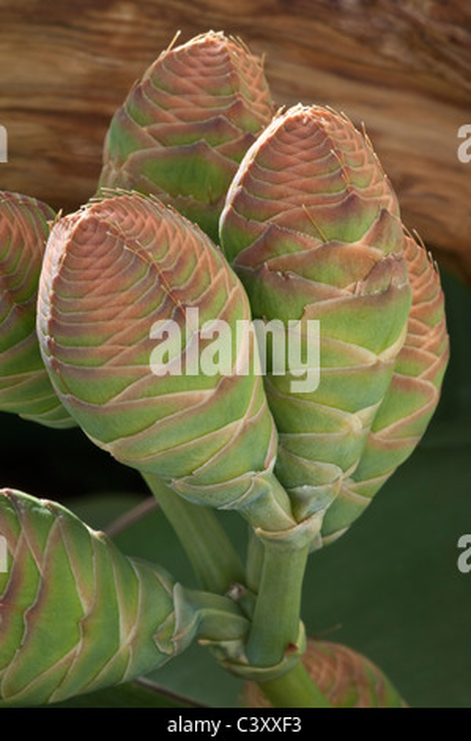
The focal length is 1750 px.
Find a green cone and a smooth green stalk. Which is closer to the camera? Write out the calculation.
Green cone: pixel (328, 279), depth ≈ 21.8 cm
Smooth green stalk: pixel (278, 603), depth ≈ 24.7 cm
Comparison: 21.8 < 24.7
Closer to the camera: green cone
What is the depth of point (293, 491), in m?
0.236
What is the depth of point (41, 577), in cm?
22.6
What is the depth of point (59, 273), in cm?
20.4
